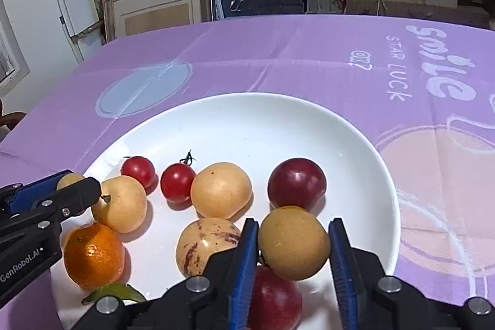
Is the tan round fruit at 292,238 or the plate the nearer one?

tan round fruit

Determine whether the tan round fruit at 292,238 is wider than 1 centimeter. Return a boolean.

true

